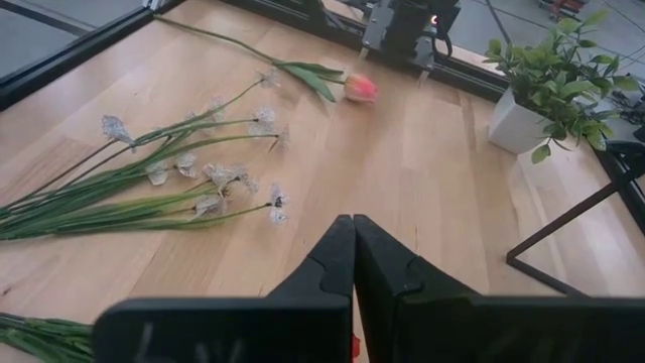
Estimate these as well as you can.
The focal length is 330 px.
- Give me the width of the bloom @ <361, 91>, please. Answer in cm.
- roughly 4.2 cm
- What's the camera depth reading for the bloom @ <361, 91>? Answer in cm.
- roughly 42.5 cm
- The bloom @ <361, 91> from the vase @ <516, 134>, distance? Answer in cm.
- roughly 21.8 cm
